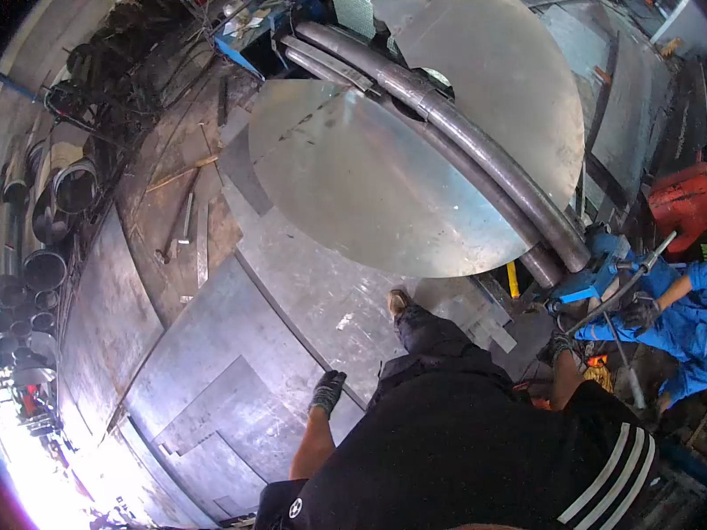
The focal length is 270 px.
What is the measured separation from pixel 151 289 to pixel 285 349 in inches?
52.29

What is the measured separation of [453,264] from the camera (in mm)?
1029

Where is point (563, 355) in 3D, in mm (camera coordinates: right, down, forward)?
(514, 231, 491)

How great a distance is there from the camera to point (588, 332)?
1.076 m

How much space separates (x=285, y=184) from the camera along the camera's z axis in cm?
114.4

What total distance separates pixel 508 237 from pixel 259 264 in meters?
1.300

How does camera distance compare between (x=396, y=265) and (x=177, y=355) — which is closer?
(x=396, y=265)

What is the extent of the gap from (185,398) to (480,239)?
7.198ft

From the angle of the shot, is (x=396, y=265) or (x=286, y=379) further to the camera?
(x=286, y=379)

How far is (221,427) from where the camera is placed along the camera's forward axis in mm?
1523

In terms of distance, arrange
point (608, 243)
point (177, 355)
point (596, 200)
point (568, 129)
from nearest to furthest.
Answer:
point (608, 243) < point (568, 129) < point (596, 200) < point (177, 355)

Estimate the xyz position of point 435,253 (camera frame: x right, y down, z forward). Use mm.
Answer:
(325, -46, 1044)

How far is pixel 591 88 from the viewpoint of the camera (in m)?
1.110

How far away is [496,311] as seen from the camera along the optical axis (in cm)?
131.3

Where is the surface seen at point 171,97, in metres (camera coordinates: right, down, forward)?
(-1.794, -1.590, 1.791)

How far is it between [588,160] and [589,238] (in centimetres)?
67.7

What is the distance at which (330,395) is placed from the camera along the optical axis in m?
0.632

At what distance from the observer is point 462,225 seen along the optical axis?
1046 millimetres

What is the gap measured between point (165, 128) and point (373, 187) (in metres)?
2.144

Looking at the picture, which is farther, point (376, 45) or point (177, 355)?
point (177, 355)

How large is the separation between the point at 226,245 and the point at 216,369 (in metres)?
0.816

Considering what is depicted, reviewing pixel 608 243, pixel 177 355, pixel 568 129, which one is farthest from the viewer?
pixel 177 355

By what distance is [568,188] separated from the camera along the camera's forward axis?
95.5cm
